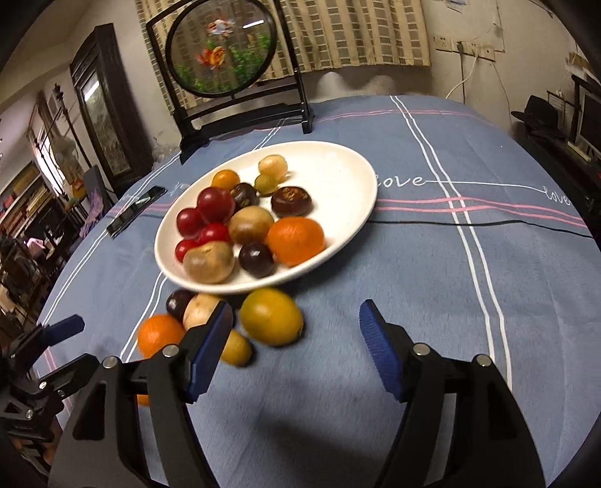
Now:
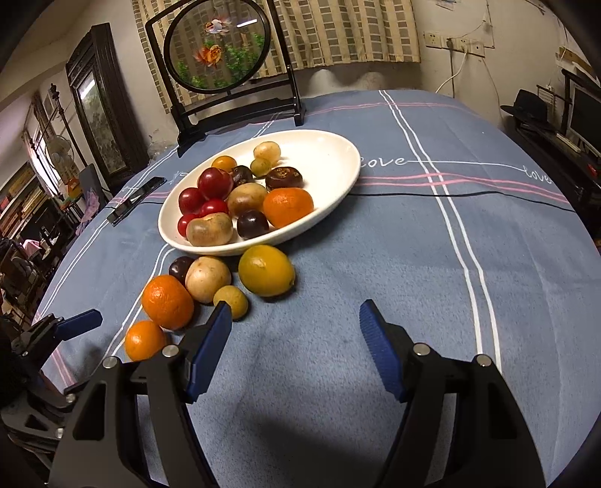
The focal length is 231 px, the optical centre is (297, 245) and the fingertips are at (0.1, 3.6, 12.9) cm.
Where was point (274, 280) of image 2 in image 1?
[280, 331]
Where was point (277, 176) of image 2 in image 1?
[283, 199]
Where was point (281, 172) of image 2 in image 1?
[288, 193]
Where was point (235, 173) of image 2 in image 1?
[237, 192]
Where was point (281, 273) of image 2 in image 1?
[288, 322]
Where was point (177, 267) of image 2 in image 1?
[174, 302]
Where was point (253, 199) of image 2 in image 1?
[257, 227]
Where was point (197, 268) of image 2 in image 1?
[195, 308]
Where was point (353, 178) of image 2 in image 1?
[370, 205]
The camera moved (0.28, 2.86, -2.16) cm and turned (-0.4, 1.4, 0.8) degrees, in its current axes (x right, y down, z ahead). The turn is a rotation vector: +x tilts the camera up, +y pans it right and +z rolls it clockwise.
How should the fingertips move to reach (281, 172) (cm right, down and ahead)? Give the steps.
Same point in image 1: (288, 193)
Lens distortion: too large to triangulate
Depth ≈ 25.8 cm
Right of the camera ≈ -1.9 cm
Down from the camera ≈ -8.5 cm
From the fingertips = (right, down, depth) - fingertips = (-1.9, -8.5, 25.8) - (0.1, 3.6, 12.9) = (-2.0, -12.1, 12.9) cm
Is that point where the fingertips would close? no
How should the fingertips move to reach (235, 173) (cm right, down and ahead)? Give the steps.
Same point in image 1: (237, 192)
Lens distortion: too large to triangulate
Depth ≈ 27.7 cm
Right of the camera ≈ -7.9 cm
Down from the camera ≈ -9.1 cm
From the fingertips = (right, down, depth) - fingertips = (-7.9, -9.1, 27.7) - (0.1, 3.6, 12.9) = (-8.0, -12.7, 14.8) cm
Is that point where the fingertips would close? no
